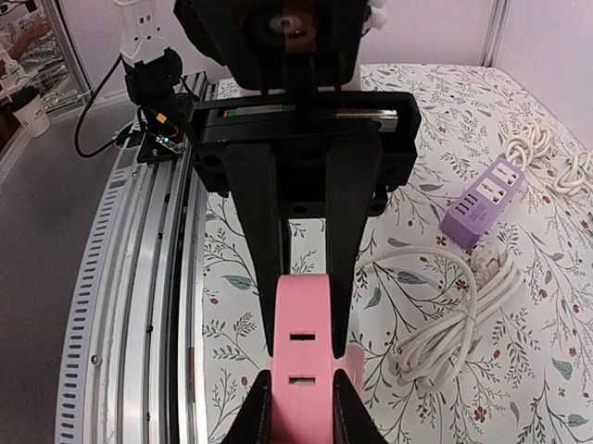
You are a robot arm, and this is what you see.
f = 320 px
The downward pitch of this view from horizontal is 52 deg.
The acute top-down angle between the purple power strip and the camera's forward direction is 56 deg.
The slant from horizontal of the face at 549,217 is 0 deg.
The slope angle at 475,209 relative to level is 1 deg.
